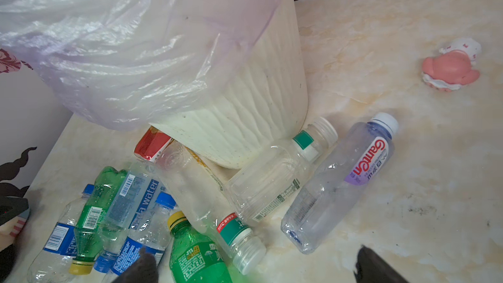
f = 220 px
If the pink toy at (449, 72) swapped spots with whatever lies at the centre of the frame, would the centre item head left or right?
right
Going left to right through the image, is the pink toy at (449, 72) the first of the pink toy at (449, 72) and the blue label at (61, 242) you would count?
no
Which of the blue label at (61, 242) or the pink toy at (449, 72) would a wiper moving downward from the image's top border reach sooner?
the pink toy
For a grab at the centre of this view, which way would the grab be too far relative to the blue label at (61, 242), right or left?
right
